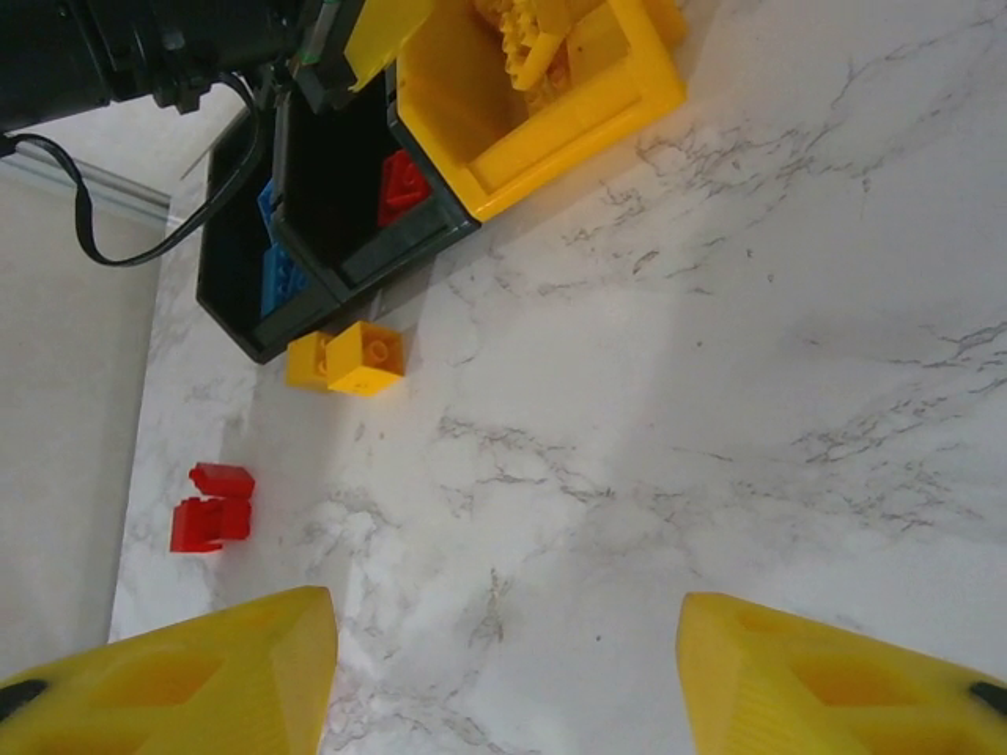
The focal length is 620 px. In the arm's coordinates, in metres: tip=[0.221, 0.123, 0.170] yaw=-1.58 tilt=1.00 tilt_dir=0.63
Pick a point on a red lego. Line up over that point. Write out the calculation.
Red lego: pixel (402, 184)
Spot straight below the gripper: (837, 600)
Error right in the picture ≈ -0.189 m
Error up in the picture ≈ 0.228 m
Picture right, in the arm's axes = (cos(yaw), sin(yaw)) = (cos(-1.58), sin(-1.58)) = (-0.009, -1.000)
Picture up, in the arm's axes = (-sin(yaw), cos(yaw)) = (1.000, -0.009)
Move = error right * picture right + error up * picture up = -0.189 * (-0.009, -1.000) + 0.228 * (1.000, -0.009) = (0.230, 0.187) m
New position = tip + move = (0.221, 0.123) + (0.230, 0.187) = (0.451, 0.310) m
Distance to move = sqrt(0.230^2 + 0.187^2) = 0.296 m
Already lined up (within 0.02 m)? 0.296 >= 0.02, so no
